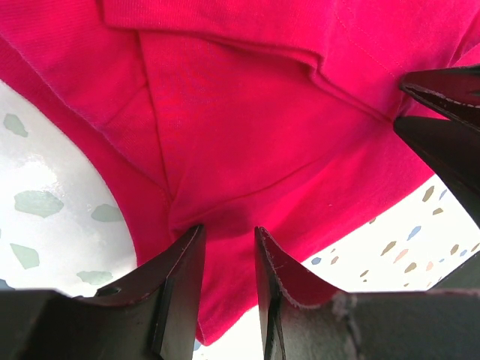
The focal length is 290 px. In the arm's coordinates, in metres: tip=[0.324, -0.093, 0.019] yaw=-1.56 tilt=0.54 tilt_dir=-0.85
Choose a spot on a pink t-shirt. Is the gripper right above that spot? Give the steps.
Pink t-shirt: pixel (232, 116)
Spot straight below the gripper: (227, 228)
Gap right in the picture ≈ 0.003 m
Gap up in the picture ≈ 0.058 m
Picture right, in the arm's axes = (cos(yaw), sin(yaw)) = (cos(-1.56), sin(-1.56)) = (0.011, -1.000)
Picture up, in the arm's axes = (-sin(yaw), cos(yaw)) = (1.000, 0.011)
Move = gap right × picture right + gap up × picture up = 0.003 × (0.011, -1.000) + 0.058 × (1.000, 0.011) = (0.058, -0.002) m
New position = tip + move = (0.324, -0.093) + (0.058, -0.002) = (0.382, -0.095) m
Length of the move = √(0.058² + (-0.002)²) = 0.058 m
Lined up (within 0.02 m)? 0.058 ≥ 0.02, so no
